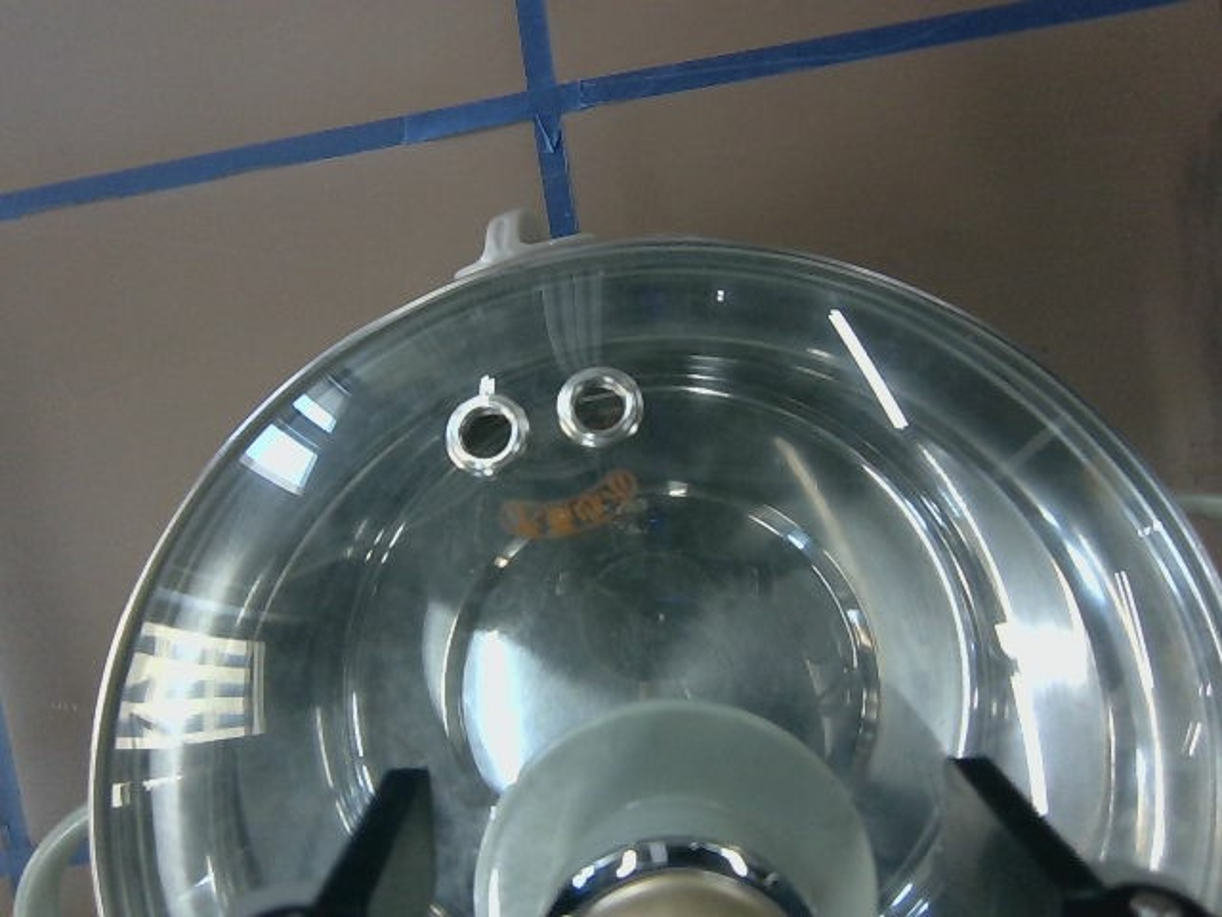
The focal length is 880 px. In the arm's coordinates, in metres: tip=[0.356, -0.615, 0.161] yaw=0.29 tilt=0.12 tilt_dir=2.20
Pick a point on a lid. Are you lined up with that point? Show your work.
Lid: at (604, 478)
Spot straight below the gripper: (682, 784)
Offset right in the picture ≈ -0.019 m
Offset up in the picture ≈ 0.055 m
Picture right, in the arm's axes = (cos(yaw), sin(yaw)) = (cos(0.29), sin(0.29)) = (0.958, 0.286)
Picture up, in the arm's axes = (-sin(yaw), cos(yaw)) = (-0.286, 0.958)
Move = offset right * picture right + offset up * picture up = -0.019 * (0.958, 0.286) + 0.055 * (-0.286, 0.958) = (-0.034, 0.047) m
Target = tip + move = (0.356, -0.615) + (-0.034, 0.047) = (0.322, -0.568) m
Length of the move = sqrt((-0.034)^2 + 0.047^2) = 0.058 m
Lined up (within 0.02 m)? 0.058 >= 0.02, so no
